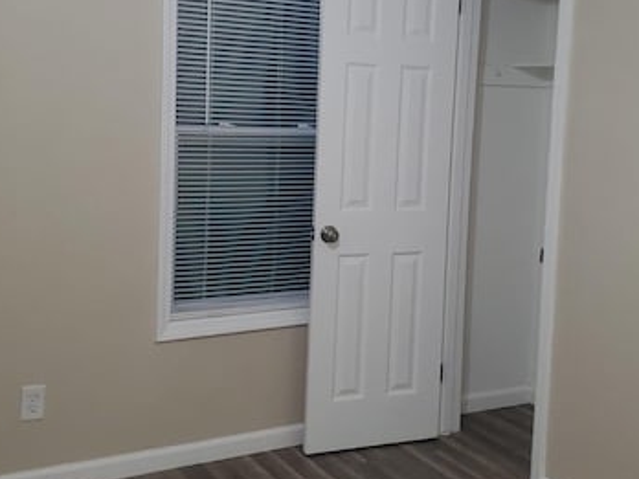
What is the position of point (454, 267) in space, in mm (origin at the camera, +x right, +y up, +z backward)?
(614, -124, -3956)

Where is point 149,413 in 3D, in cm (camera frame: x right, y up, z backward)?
(-68, -69, -356)

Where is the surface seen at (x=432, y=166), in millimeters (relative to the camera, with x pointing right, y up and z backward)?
(493, 321, -3781)

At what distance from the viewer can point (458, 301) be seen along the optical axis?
13.2ft

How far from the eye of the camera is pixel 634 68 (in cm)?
294

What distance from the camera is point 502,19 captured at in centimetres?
412

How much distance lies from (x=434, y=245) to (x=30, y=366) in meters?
1.72

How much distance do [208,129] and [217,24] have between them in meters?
0.42

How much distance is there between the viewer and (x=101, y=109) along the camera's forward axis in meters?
3.29

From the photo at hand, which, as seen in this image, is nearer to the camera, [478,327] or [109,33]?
[109,33]

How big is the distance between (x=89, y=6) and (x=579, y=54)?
1814 millimetres

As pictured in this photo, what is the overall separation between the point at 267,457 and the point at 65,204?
1.36 m

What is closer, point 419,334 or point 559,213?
point 559,213

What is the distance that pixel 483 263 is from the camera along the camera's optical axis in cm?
427

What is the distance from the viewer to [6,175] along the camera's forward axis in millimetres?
3151

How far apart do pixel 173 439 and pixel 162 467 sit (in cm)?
11

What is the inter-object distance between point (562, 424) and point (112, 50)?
2.22m

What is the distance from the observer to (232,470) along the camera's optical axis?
3617mm

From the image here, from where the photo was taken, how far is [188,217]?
3589mm

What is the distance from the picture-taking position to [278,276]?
385 centimetres

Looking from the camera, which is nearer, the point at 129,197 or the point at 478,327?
the point at 129,197
